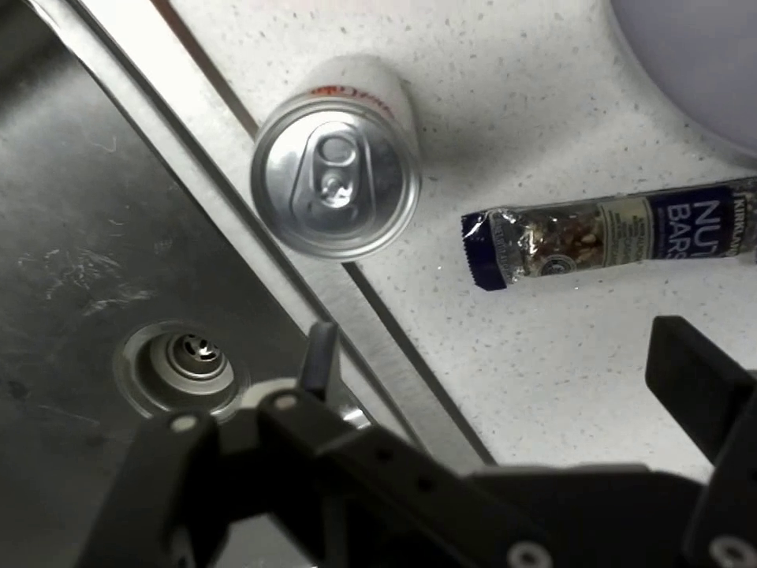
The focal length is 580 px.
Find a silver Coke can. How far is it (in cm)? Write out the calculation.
Pixel: (337, 176)
Endpoints: (253, 158), (419, 158)
Size in the image = 419 - 253 = 166 px
Physical size ≈ 5.2 cm
Depth = focal length * physical size / size in the image = 580 * 5.2 / 166 = 18.2 cm
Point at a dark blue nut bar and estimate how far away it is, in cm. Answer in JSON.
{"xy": [732, 218], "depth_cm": 27.9}
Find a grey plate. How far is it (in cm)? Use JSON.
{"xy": [747, 60], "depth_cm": 25.8}
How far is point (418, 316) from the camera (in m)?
0.33
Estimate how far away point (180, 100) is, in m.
0.27
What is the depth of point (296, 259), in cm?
30.7
